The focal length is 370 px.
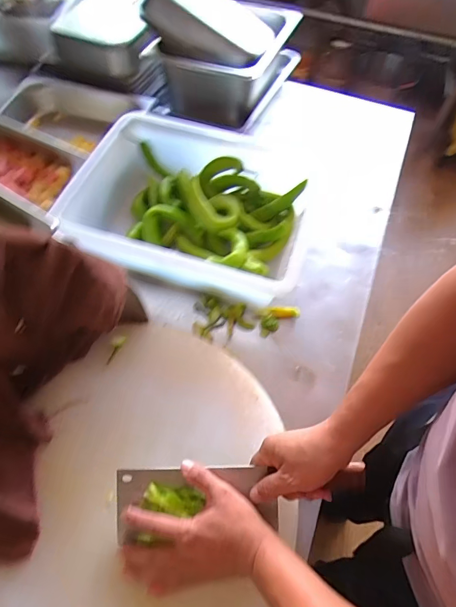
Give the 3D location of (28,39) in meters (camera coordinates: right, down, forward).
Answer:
(-0.464, -0.615, 0.863)

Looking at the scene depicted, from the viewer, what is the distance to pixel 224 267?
0.547 metres

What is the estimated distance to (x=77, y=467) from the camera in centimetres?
48.5

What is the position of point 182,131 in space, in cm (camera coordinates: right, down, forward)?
(-8.2, -31.4, 67.4)

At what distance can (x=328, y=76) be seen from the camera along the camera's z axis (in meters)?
2.095

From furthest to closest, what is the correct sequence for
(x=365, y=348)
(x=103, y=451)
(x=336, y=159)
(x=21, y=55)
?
(x=365, y=348)
(x=336, y=159)
(x=21, y=55)
(x=103, y=451)

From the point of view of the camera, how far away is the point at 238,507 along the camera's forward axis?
1.365ft

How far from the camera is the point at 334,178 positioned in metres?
1.111

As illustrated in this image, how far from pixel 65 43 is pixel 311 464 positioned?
932 mm

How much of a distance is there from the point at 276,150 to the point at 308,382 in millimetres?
718

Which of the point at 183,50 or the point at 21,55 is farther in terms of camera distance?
the point at 21,55

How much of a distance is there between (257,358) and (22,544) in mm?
389

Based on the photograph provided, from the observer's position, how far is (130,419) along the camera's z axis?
0.520 m

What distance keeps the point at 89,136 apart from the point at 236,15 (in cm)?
40.4

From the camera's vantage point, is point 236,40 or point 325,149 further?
point 325,149

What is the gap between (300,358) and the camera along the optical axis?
609 millimetres

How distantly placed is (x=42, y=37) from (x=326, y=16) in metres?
1.433

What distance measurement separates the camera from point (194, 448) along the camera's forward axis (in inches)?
20.42

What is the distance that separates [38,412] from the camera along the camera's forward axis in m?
0.513

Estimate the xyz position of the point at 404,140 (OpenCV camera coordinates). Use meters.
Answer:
(0.464, -0.429, 0.977)

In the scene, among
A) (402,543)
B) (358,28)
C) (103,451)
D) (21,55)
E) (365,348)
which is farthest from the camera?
(358,28)

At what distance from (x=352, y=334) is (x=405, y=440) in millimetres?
205

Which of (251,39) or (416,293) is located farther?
(416,293)
